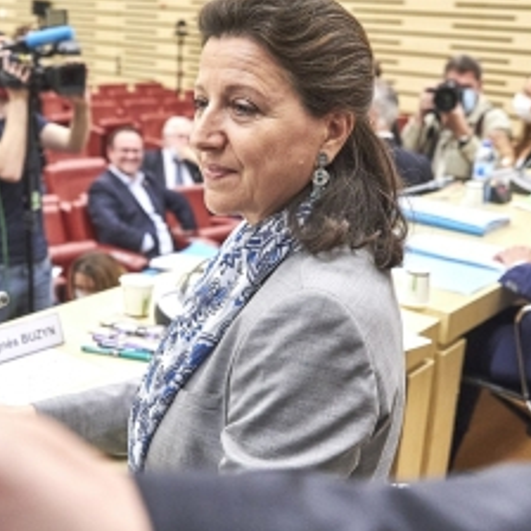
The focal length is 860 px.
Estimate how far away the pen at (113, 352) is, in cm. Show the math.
Edges: (81, 345), (152, 356)
Actual span parallel to the image plane ≈ 16.7 cm
Apparent span = √((152 - 81)² + (356 - 345)²) = 72 px
Depth = focal length · actual span / apparent span = 860 · 16.7 / 72 = 199.5 cm
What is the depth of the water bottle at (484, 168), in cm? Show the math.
Edges: (487, 141), (480, 202)
Actual span parallel to the image plane ≈ 32.2 cm
Apparent span = √((487 - 480)² + (202 - 141)²) = 61 px
Depth = focal length · actual span / apparent span = 860 · 32.2 / 61 = 454.0 cm
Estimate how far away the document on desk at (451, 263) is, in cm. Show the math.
Edges: (408, 238), (498, 281)
Actual span parallel to the image plane ≈ 35.4 cm
Apparent span = √((498 - 408)² + (281 - 238)²) = 100 px
Depth = focal length · actual span / apparent span = 860 · 35.4 / 100 = 304.4 cm
